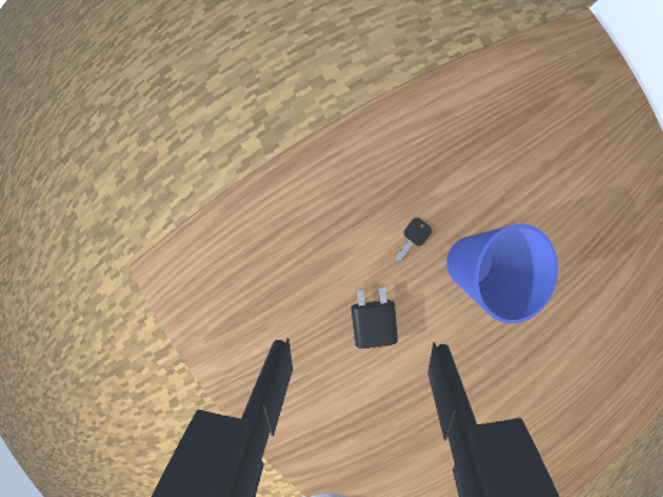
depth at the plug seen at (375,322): 29.2 cm
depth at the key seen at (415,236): 30.4 cm
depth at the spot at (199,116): 114.3 cm
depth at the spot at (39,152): 121.7 cm
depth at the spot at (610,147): 28.2 cm
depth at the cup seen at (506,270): 27.0 cm
